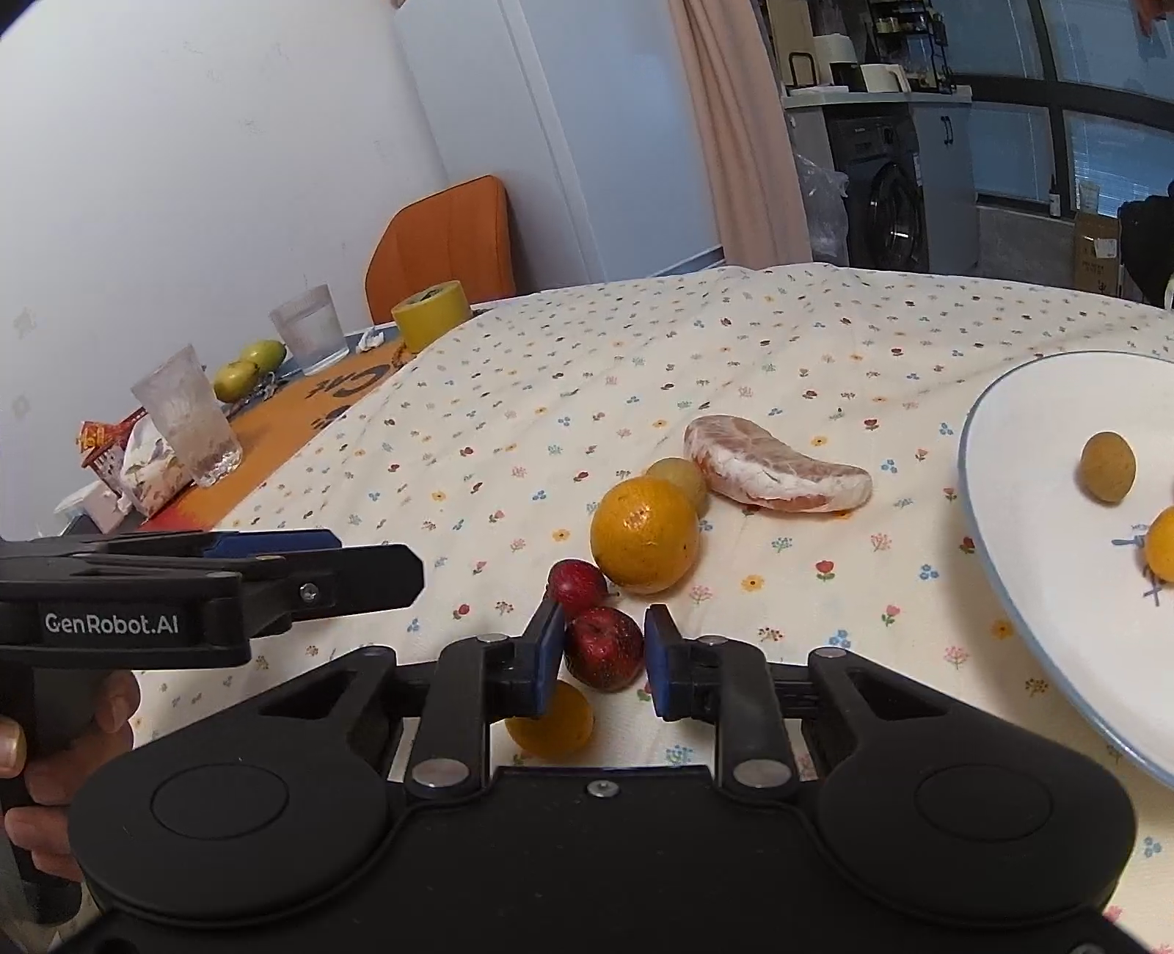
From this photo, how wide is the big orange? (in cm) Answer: 3.8
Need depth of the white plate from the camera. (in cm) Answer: 13.6
